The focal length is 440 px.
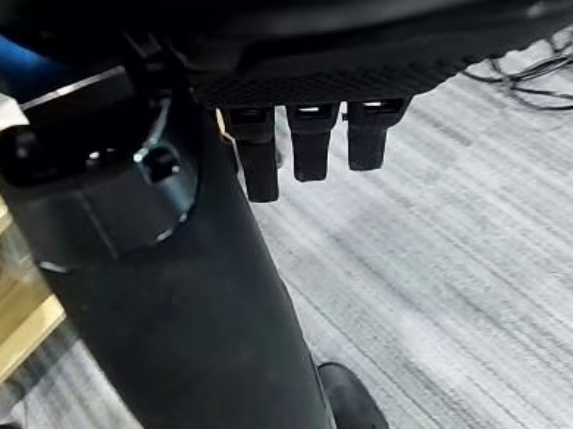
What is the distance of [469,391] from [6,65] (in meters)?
0.610

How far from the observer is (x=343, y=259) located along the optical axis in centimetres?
62.8

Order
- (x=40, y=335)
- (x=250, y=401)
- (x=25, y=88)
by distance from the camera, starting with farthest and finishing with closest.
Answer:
(x=40, y=335) → (x=250, y=401) → (x=25, y=88)

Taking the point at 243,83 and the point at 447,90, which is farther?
the point at 447,90

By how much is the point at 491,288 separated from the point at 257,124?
0.553 metres

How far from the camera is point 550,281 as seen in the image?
0.581m

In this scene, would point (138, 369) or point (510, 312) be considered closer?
point (138, 369)

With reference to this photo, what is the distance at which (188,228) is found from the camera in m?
0.064

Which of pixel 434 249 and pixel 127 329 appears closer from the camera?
pixel 127 329

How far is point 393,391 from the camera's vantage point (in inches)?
22.36

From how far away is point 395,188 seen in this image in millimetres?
647

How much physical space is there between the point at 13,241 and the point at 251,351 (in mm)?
565

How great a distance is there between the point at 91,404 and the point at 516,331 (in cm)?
57.1

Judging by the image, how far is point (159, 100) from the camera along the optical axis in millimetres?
60

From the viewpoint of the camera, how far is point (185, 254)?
0.064 metres

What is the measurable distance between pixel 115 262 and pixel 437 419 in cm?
58.4

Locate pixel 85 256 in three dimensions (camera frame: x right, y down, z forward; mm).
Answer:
(-28, 6, 59)

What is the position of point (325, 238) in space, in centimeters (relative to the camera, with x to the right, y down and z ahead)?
(5.6, 3.4, 64.0)

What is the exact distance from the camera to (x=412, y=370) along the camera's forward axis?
572 mm

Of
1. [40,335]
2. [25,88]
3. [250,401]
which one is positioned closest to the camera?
[25,88]

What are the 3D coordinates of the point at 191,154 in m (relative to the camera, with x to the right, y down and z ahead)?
(-0.014, -0.009, 0.062)

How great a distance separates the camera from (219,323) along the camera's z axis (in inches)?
2.79

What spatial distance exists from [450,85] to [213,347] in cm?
69.2
